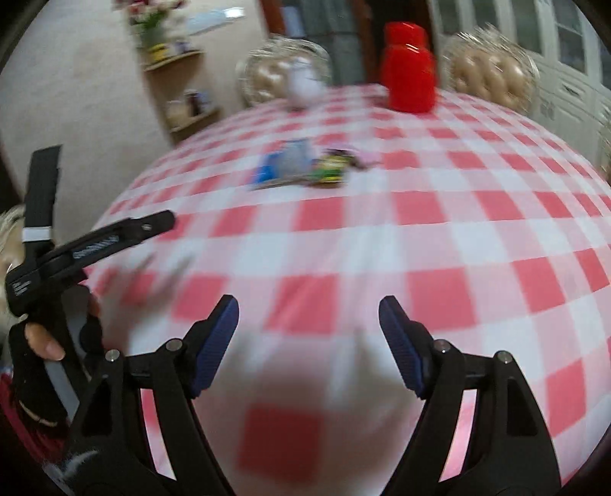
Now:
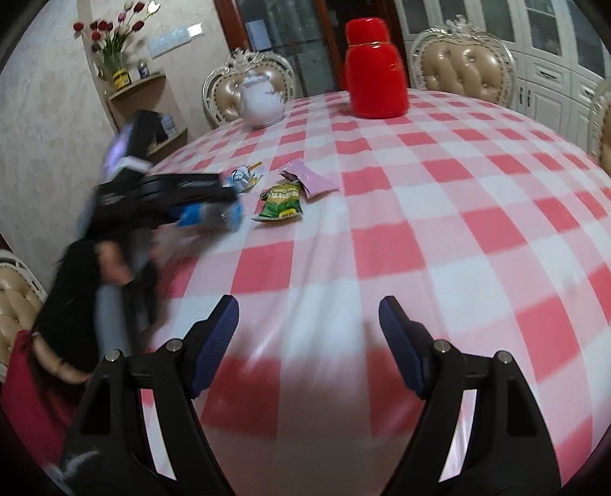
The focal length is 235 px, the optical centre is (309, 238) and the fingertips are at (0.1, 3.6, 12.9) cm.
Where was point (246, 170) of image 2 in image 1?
[293, 143]
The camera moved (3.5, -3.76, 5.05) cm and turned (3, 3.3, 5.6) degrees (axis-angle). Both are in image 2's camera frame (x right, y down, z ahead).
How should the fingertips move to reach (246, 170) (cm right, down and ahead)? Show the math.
In image 1: (293, 143)
Lens distortion: too large to triangulate
Depth ≈ 31.7 cm
Right of the camera ≈ -9.0 cm
Down from the camera ≈ -9.6 cm
From the fingertips = (right, down, depth) - fingertips = (-9.0, -9.6, 31.7) - (0.1, 3.6, 12.9) = (-9.1, -13.2, 18.8) cm
Between the fingers? no
